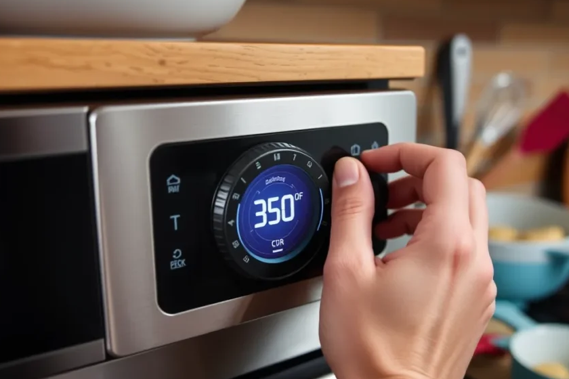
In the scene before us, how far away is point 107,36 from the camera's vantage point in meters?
0.38

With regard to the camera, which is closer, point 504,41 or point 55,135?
point 55,135

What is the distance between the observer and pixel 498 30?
1.13 metres

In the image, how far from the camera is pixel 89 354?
0.37m

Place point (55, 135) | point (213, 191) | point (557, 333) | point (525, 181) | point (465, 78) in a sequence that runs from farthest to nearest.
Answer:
point (525, 181)
point (465, 78)
point (557, 333)
point (213, 191)
point (55, 135)

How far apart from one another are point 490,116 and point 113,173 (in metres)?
0.91

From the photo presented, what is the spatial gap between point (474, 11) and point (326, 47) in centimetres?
74

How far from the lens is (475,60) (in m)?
1.10

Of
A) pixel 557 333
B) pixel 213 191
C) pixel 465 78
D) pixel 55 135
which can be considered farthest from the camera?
pixel 465 78

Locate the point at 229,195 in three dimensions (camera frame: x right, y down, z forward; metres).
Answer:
(-0.04, 0.00, 0.40)

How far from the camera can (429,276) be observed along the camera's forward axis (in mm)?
406

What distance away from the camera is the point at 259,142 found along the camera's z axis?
414 mm

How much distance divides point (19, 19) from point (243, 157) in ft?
0.55

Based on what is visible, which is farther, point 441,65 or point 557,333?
point 441,65

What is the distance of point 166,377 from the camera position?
0.42 meters

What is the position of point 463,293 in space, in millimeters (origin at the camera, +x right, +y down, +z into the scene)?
(131, 76, 415)

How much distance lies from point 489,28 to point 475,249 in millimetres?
816

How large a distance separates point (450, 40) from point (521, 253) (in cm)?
40

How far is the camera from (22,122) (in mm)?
326

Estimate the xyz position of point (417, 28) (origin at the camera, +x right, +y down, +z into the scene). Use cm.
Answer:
(23, -28, 99)

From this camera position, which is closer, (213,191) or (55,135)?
(55,135)

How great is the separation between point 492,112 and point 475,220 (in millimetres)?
724

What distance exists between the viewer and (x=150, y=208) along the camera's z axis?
1.23 feet
